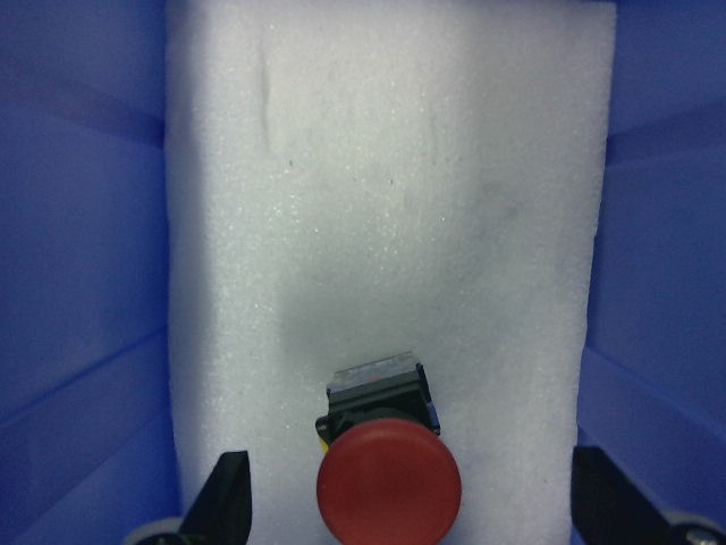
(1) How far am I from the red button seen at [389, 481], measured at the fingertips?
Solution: roughly 25 mm
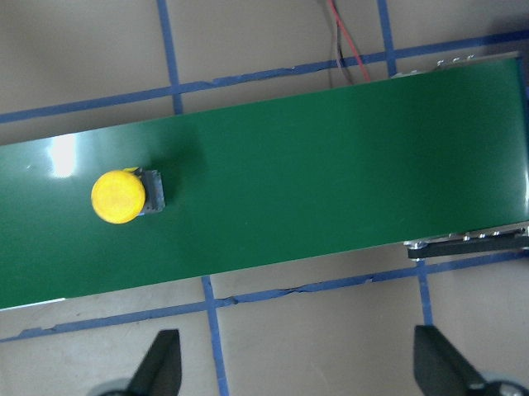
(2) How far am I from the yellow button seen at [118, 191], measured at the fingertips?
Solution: roughly 204 mm
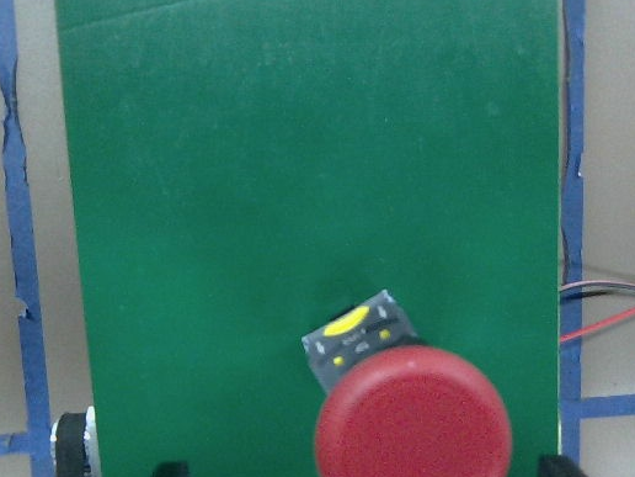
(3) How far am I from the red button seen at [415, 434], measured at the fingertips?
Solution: roughly 23 mm
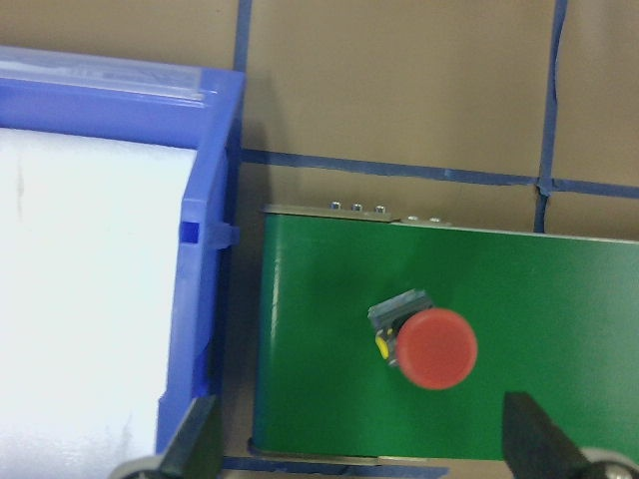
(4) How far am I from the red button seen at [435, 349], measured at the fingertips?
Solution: roughly 92 mm
